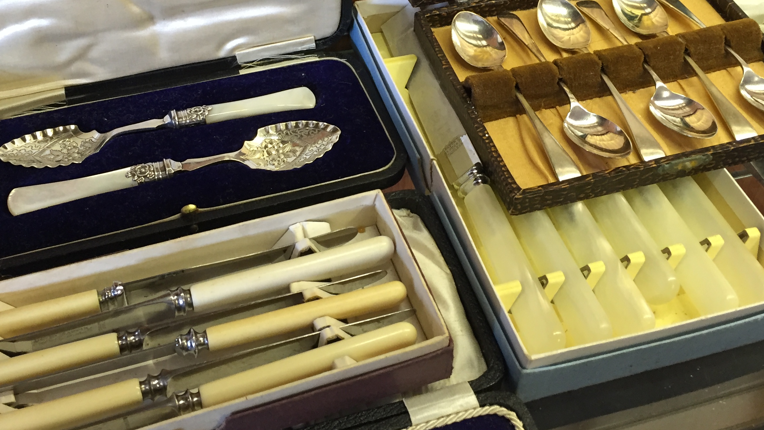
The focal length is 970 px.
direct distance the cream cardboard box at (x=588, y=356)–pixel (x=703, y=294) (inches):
2.6
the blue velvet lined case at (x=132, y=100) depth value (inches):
19.2
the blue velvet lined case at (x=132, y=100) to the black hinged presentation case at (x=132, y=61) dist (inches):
0.8
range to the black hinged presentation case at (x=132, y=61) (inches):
19.1
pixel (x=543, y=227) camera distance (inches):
17.4
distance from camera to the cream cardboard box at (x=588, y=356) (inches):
15.5
